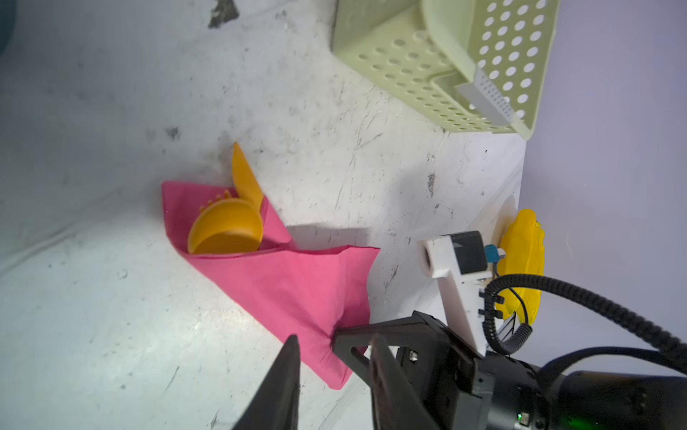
(1) If the bananas near (522, 261) is towed to the left on screen, is it being pulled toward the utensils near (226, 223)?
(a) no
(b) yes
Solution: (b)
(2) To bring the bananas near (522, 261) toward the utensils near (226, 223), should the gripper drag it rightward in the image?
(a) no
(b) yes
Solution: (a)
